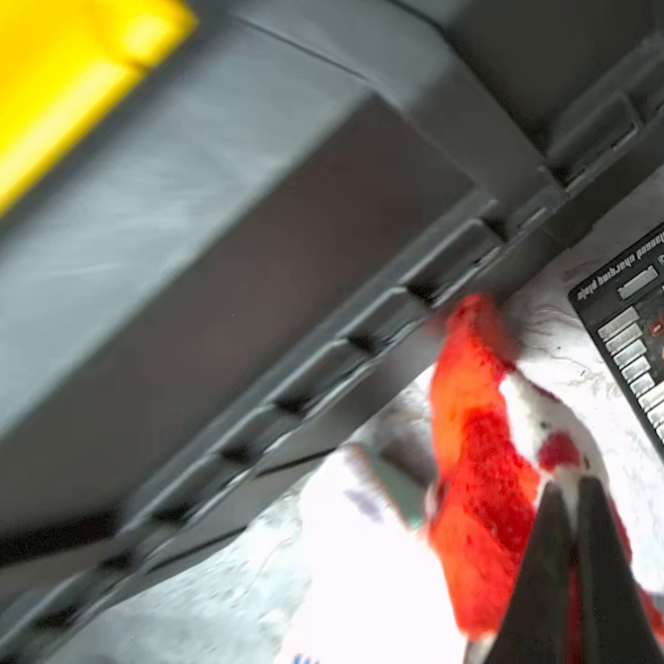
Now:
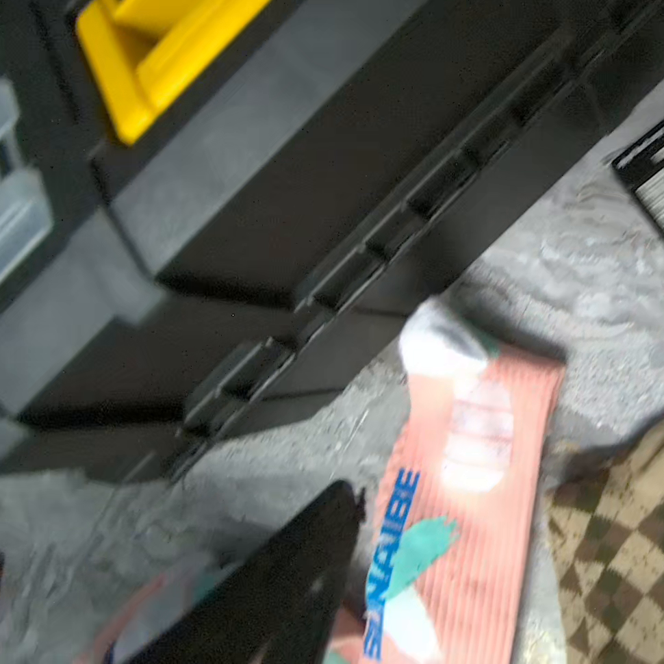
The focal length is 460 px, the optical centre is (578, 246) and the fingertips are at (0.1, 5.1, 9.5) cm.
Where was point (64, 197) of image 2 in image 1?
out of view
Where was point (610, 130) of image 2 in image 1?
[571, 243]
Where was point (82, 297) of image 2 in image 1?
out of view
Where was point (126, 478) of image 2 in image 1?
out of view
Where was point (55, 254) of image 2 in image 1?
out of view
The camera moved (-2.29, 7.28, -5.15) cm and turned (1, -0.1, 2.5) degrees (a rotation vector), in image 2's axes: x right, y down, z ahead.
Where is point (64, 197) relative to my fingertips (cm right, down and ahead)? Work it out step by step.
Match in image 1: out of view, so can't triangulate
Estimated depth ≈ 15.5 cm
Right of the camera ≈ -17.4 cm
Down from the camera ≈ -1.5 cm
From the fingertips = (right, down, depth) − fingertips = (-17.4, -1.5, 15.5) − (0.1, 5.1, 9.5) = (-17.5, -6.6, 6.0) cm
Would the fingertips close on that exact spot? no
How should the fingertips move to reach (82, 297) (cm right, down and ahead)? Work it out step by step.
Match in image 1: out of view, so can't triangulate
Estimated depth ≈ 15.5 cm
Right of the camera = (x − centre x) × depth / focal length = (82 − 578) × 15.5 / 460 = -16.7 cm
Down from the camera = (y − centre y) × depth / focal length = (297 − 246) × 15.5 / 460 = 1.7 cm
From the fingertips = (right, down, depth) − fingertips = (-16.7, 1.7, 15.5) − (0.1, 5.1, 9.5) = (-16.8, -3.4, 6.0) cm
Would the fingertips close on that exact spot? no
